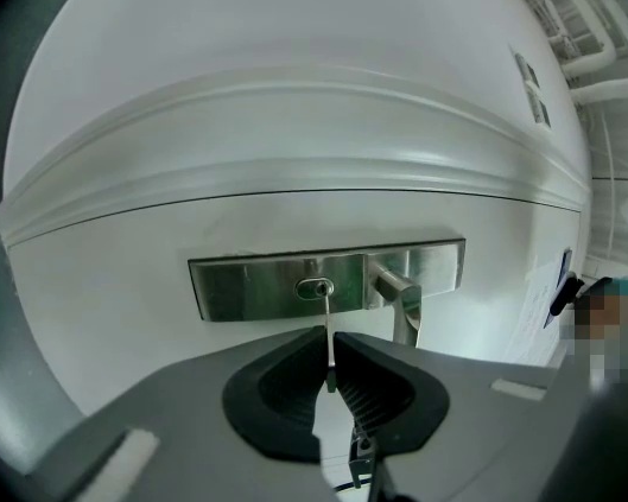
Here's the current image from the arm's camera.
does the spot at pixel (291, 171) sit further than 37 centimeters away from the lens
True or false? False.
